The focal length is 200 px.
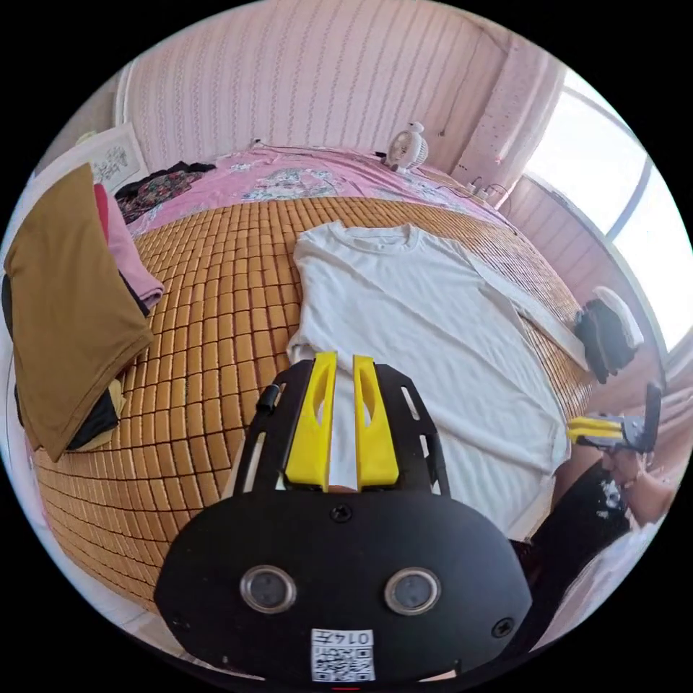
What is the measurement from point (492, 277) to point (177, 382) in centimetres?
71.5

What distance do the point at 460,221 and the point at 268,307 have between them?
0.786 meters

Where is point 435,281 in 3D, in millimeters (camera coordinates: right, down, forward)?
(185, -151, 390)

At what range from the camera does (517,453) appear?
0.794 feet

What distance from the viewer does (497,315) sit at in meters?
0.377

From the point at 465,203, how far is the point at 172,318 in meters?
1.299

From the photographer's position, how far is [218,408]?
21.0cm

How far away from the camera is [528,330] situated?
38.8 cm

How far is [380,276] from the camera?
1.189ft

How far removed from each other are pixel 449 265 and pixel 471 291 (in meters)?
0.084

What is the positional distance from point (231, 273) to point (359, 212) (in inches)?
15.16

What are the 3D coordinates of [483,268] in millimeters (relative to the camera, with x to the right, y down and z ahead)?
(374, -235, 461)

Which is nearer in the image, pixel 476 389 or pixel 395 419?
pixel 395 419

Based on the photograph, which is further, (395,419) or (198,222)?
(198,222)

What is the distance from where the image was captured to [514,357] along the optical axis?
328mm

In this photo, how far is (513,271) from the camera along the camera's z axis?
1.728ft

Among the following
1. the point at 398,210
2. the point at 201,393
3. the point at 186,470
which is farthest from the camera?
the point at 398,210

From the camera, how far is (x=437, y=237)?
0.482m

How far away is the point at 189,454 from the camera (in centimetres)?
17.8

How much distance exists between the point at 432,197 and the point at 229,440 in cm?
107.9

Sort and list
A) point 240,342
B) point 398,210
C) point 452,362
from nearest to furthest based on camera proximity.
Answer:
point 240,342 < point 452,362 < point 398,210

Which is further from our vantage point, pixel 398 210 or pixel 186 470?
pixel 398 210

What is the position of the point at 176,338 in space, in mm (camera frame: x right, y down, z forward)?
(-256, -23, 240)
